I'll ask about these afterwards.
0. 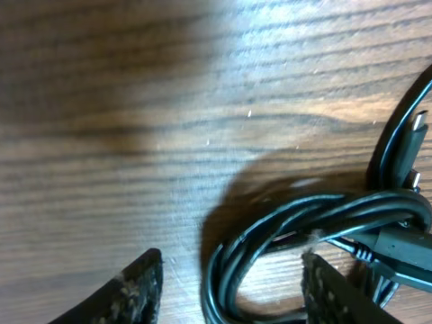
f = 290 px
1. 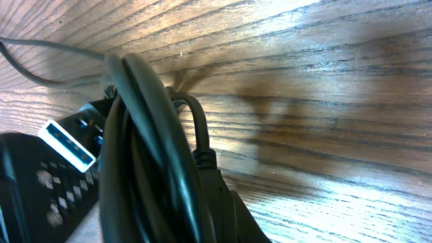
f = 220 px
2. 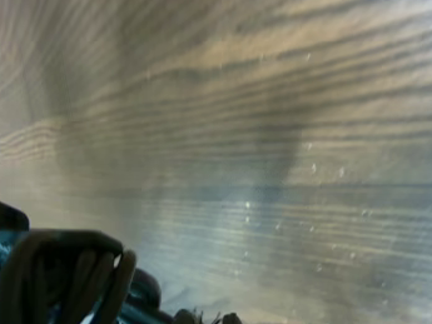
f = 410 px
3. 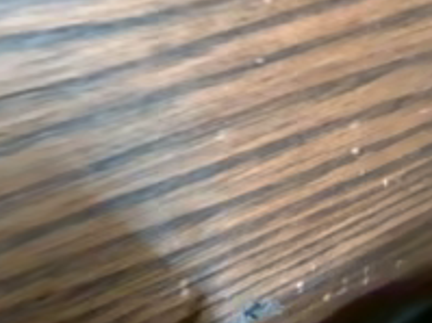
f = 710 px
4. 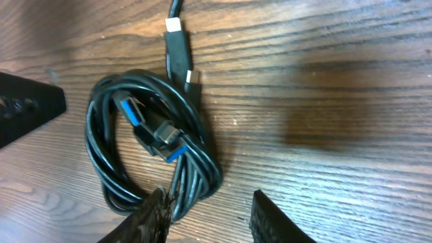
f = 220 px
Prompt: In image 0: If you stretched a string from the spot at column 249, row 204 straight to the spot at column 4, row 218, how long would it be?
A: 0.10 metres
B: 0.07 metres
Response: A: 0.10 metres

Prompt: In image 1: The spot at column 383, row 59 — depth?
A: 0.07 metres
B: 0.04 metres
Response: A: 0.07 metres

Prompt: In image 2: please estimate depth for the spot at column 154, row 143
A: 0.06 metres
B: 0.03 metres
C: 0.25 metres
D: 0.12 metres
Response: C: 0.25 metres

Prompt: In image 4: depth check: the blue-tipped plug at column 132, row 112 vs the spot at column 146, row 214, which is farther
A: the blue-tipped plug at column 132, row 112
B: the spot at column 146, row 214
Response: A: the blue-tipped plug at column 132, row 112

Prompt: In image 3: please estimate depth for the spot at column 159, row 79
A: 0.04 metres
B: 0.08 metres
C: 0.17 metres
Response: B: 0.08 metres

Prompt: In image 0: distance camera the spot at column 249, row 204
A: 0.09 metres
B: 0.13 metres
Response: B: 0.13 metres

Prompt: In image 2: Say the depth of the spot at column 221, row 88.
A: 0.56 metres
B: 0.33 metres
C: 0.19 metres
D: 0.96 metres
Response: C: 0.19 metres

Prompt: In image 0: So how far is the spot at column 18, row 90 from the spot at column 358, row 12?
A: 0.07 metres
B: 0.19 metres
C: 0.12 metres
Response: C: 0.12 metres

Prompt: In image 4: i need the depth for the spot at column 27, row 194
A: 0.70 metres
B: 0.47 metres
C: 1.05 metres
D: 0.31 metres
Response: D: 0.31 metres

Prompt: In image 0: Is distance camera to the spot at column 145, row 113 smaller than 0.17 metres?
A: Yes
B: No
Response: A: Yes

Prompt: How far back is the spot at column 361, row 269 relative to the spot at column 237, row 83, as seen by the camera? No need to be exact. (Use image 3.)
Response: 0.03 metres

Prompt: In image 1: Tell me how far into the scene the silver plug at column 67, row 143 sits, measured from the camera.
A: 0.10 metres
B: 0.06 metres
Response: A: 0.10 metres

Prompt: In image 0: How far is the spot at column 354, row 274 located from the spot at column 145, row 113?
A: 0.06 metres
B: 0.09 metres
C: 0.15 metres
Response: C: 0.15 metres

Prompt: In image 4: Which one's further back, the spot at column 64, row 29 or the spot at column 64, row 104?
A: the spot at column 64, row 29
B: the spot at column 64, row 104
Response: A: the spot at column 64, row 29

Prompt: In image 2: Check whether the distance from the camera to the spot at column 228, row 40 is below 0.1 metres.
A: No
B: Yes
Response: A: No

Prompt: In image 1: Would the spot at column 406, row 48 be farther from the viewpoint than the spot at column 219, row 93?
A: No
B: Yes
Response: A: No

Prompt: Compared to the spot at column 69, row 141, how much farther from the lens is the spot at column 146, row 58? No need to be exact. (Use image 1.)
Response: 0.02 metres

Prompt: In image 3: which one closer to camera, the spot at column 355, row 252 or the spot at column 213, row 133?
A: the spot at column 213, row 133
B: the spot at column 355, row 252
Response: A: the spot at column 213, row 133

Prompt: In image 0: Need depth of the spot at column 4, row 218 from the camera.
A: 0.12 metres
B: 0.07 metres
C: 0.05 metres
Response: A: 0.12 metres

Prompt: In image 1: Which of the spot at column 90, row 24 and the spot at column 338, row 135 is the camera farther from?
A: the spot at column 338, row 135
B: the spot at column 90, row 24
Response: B: the spot at column 90, row 24

